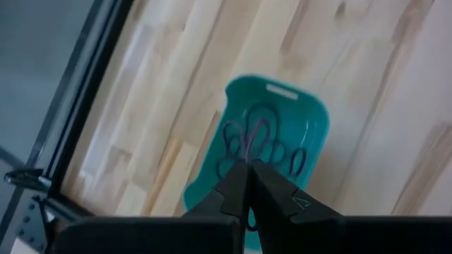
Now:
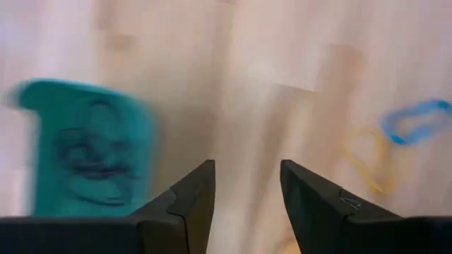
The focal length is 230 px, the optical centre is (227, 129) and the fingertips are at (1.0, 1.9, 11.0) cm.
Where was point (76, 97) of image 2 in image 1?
[254, 97]
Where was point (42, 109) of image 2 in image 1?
[232, 99]
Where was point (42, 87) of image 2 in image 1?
[242, 82]
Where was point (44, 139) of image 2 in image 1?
[222, 123]
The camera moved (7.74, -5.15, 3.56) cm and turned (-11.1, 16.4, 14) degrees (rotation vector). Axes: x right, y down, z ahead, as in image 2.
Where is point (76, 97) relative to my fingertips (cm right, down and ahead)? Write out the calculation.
Same point in image 1: (254, 97)
Lens distortion: small
Corrected for the turn = (254, 97) rotated by (11.1, -16.4, -14) degrees = (173, 51)
Disparity in x = 173 - 76 = 97 px
Pixels from centre = 173 - 227 = -54 px
Depth = (focal length × move right - pixels from centre × move ahead) / disparity = (230 × 7.74 - (-54) × 3.56) / 97 = (1780.2 - (-192.24)) / 97 = 1972.44 / 97 = 20.3 cm
Right of the camera ≈ -13.5 cm
Down from the camera ≈ -2.8 cm
From the fingertips = (right, down, depth) - fingertips = (-13.5, -2.8, 20.3) - (1.0, 1.9, 11.0) = (-14.5, -4.7, 9.3) cm
Would closing now pinch that exact spot? no
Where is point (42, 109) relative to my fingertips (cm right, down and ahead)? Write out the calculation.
Same point in image 1: (232, 99)
Lens distortion: small
Corrected for the turn = (232, 99) rotated by (11.1, -16.4, -14) degrees = (150, 58)
Disparity in x = 150 - 42 = 108 px
Pixels from centre = 150 - 227 = -77 px
Depth = (focal length × move right - pixels from centre × move ahead) / disparity = (230 × 7.74 - (-77) × 3.56) / 108 = (1780.2 - (-274.12)) / 108 = 2054.32 / 108 = 19.0 cm
Right of the camera ≈ -15.6 cm
Down from the camera ≈ -1.6 cm
From the fingertips = (right, down, depth) - fingertips = (-15.6, -1.6, 19.0) - (1.0, 1.9, 11.0) = (-16.6, -3.5, 8.0) cm
Would closing now pinch that exact spot? no
